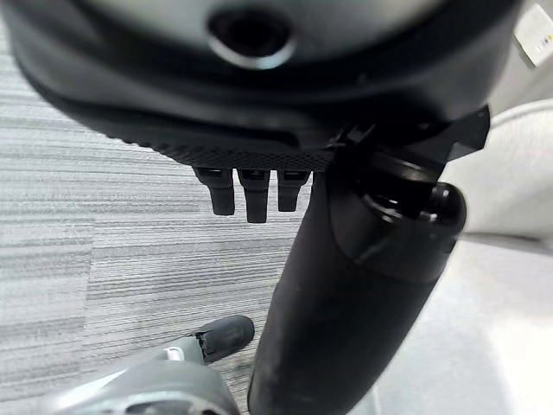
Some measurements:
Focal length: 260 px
When you look at this picture and think about how far things are from the camera, which would you say is nearer, point (485, 38) or point (306, 292)?
Point (485, 38)
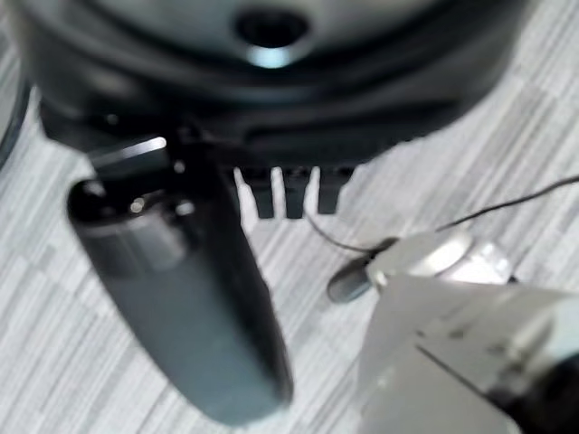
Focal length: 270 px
When you look at this picture and think about how far things are from the camera, which would you say is nearer, point (254, 174) or point (309, 372)?
Point (254, 174)
